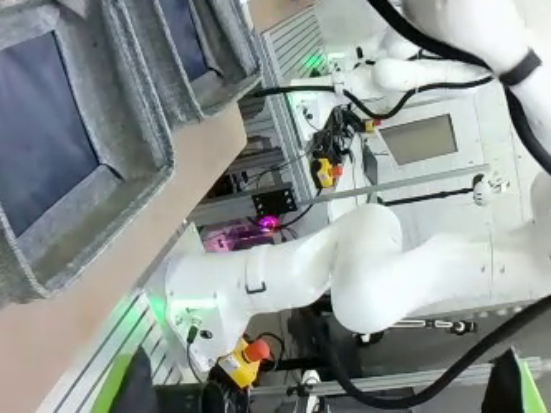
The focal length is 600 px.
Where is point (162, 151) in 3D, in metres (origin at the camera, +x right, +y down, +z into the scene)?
(-0.122, -0.060, 0.646)

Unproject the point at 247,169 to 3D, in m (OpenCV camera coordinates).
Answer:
(-0.100, -0.132, 2.134)

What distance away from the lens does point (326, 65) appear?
261.1cm

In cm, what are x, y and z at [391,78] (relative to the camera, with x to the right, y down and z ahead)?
(37.7, -42.0, 191.1)

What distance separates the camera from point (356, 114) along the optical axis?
2708 mm

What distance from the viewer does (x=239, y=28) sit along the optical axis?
0.94 m

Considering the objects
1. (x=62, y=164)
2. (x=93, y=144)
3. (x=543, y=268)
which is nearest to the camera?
(x=62, y=164)

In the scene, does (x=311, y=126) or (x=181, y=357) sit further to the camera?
(x=311, y=126)

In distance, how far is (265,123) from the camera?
201.5cm

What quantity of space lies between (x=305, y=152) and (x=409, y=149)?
42.15 inches

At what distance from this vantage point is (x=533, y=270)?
767mm

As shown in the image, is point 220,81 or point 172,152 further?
point 220,81

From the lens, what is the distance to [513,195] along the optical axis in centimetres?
334.0

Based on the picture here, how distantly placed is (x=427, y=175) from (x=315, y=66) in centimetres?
94.9

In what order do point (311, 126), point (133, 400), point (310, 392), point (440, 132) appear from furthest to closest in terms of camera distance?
1. point (440, 132)
2. point (311, 126)
3. point (310, 392)
4. point (133, 400)

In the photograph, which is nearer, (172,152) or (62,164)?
(62,164)

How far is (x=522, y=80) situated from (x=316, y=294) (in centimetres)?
47.6

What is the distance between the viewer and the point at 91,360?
30.69 inches

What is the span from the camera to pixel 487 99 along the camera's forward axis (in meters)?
3.17

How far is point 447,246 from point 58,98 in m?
0.57

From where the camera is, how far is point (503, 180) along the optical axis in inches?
131.81

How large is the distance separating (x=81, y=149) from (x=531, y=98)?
50.5 cm

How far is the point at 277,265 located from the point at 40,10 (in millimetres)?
552
